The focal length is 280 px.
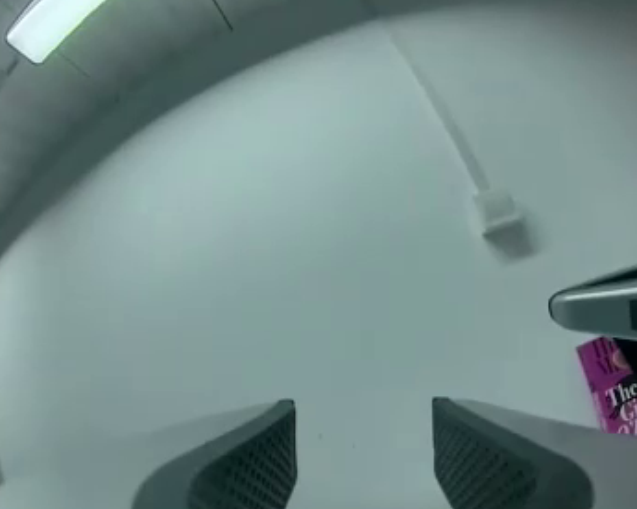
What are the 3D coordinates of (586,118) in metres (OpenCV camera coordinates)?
(0.728, -0.400, 0.525)

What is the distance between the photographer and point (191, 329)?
720mm

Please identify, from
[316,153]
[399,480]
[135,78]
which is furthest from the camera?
[135,78]

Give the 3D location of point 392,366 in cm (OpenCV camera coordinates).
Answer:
(15.1, 23.5, 54.0)

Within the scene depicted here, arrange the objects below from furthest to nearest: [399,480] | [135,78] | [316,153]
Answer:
[135,78] > [316,153] > [399,480]

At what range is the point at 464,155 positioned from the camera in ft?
1.980

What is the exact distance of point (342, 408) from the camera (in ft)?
1.797

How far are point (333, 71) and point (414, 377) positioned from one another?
91.2 centimetres

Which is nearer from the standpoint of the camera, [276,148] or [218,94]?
[276,148]

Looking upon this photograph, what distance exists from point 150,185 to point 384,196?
32.17 inches

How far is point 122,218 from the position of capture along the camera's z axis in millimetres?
939

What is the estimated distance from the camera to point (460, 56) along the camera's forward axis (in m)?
0.692

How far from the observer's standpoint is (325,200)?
2.268 feet

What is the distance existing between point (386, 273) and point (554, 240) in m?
0.399

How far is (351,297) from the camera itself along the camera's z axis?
0.607 meters

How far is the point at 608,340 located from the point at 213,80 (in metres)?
1.470

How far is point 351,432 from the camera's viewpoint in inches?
20.74

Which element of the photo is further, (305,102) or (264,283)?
(305,102)

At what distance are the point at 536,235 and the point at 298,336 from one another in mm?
593

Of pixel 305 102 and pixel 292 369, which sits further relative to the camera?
pixel 305 102

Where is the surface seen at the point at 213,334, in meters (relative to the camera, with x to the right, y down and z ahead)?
(-0.275, 0.204, 0.694)

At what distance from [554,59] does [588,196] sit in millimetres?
511

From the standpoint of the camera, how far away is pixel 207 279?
74.2 centimetres
